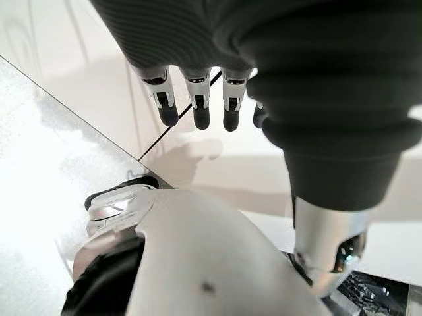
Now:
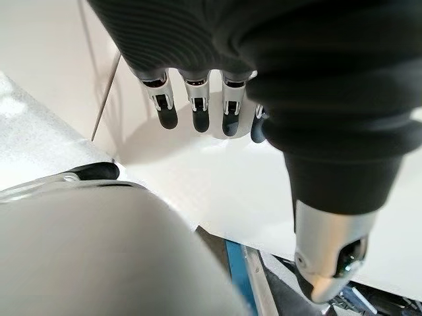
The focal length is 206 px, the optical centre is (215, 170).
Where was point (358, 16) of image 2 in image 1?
on the gripper
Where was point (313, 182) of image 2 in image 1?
on the gripper
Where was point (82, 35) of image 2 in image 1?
hidden
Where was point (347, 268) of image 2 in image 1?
on the gripper
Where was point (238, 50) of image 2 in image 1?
on the gripper
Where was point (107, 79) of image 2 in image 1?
hidden
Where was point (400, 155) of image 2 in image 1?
on the gripper
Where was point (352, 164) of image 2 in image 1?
on the gripper
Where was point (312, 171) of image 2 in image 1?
on the gripper
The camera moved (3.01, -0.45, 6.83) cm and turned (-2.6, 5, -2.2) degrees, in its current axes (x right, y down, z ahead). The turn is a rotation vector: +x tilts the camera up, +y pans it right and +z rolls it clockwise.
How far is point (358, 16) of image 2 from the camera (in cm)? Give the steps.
In image 1: it moves with the camera, so can't triangulate
Depth by eye ≈ 4.1 cm
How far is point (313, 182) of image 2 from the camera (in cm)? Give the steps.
In image 1: it moves with the camera, so can't triangulate
Depth by eye ≈ 7.0 cm
